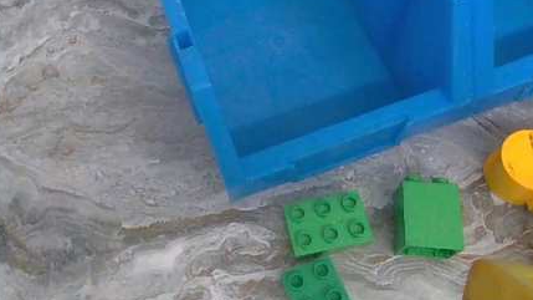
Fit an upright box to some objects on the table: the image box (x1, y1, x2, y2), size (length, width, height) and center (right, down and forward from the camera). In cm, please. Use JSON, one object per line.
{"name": "green toy brick", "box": [393, 177, 465, 259], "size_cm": [4.2, 3.7, 3.2], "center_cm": [9.3, 4.2, 31.0]}

